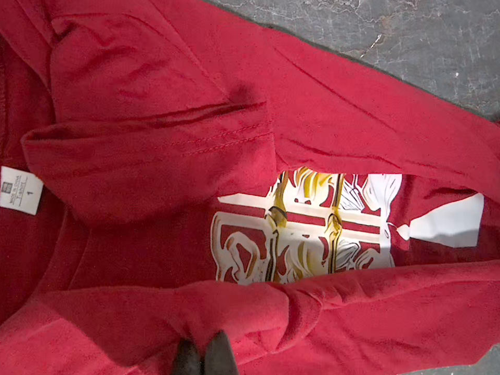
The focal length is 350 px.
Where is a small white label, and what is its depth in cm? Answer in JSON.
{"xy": [19, 184], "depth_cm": 18.4}
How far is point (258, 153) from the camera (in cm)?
22.4
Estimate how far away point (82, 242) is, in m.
0.193
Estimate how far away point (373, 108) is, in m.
0.279
